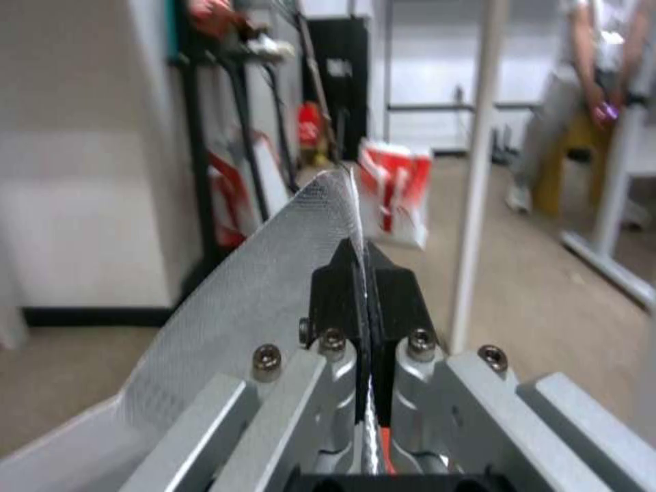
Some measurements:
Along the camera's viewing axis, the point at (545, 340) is 92 cm out.
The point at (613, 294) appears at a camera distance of 111 cm.
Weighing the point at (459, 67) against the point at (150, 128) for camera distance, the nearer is the point at (150, 128).
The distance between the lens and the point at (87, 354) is 92 cm.
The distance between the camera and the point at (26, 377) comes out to 86 cm.
